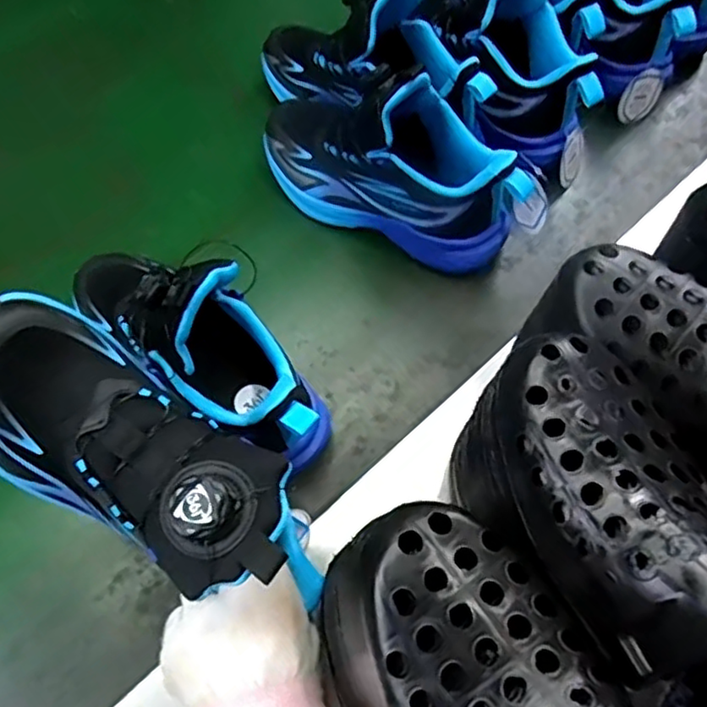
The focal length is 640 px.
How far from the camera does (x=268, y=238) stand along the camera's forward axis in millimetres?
555

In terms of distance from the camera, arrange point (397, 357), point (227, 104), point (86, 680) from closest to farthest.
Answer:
point (86, 680), point (397, 357), point (227, 104)

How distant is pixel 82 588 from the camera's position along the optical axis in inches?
17.21

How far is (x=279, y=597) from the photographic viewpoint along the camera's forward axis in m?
0.343

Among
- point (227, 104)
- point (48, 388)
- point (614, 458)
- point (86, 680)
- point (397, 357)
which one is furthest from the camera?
point (227, 104)

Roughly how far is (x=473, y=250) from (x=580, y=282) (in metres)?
0.146

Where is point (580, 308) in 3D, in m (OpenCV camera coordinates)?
(0.134, -0.027, 0.379)

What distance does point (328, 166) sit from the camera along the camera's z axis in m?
0.524

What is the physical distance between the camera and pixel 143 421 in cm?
31.6

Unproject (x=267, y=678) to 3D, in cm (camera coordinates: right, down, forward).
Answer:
(-4.3, 16.4, 32.5)

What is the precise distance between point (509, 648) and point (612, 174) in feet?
1.555

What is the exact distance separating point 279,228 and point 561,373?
335mm

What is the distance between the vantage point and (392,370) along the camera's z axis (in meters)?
0.504

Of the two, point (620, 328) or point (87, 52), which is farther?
point (87, 52)

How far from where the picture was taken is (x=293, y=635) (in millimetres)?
338

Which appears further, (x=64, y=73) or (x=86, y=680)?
(x=64, y=73)

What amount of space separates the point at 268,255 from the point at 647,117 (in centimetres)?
39.7

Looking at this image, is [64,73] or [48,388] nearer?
[48,388]

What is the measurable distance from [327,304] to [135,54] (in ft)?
1.206

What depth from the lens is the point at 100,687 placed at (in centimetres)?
41.3

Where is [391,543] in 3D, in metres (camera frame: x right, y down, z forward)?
(0.016, 0.079, 0.268)

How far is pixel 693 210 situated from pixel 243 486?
12.50 inches

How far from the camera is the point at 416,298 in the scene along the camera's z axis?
0.545 metres
